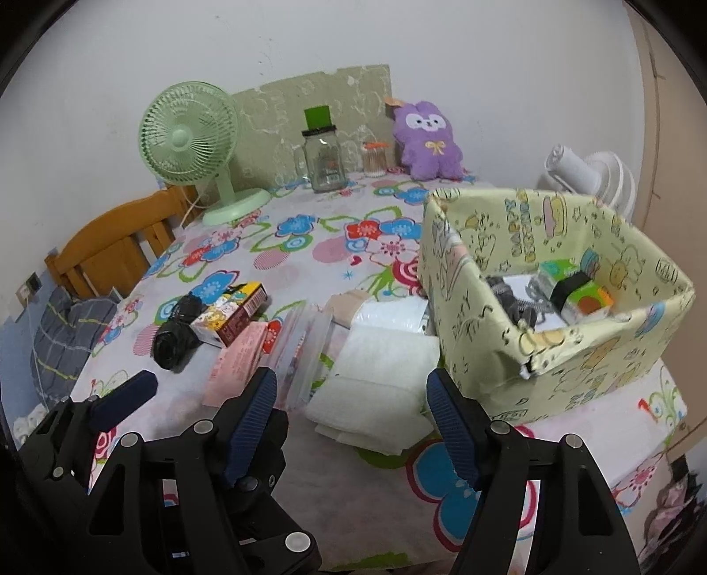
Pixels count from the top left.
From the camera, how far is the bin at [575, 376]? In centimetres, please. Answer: approximately 9.6 centimeters
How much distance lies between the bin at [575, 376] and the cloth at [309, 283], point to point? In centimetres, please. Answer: approximately 26.1 centimeters
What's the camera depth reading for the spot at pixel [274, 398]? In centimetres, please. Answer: approximately 11.2 centimeters
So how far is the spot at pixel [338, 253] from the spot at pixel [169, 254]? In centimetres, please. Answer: approximately 37.9 centimeters
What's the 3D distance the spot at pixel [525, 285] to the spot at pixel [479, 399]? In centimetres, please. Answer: approximately 17.3 centimeters
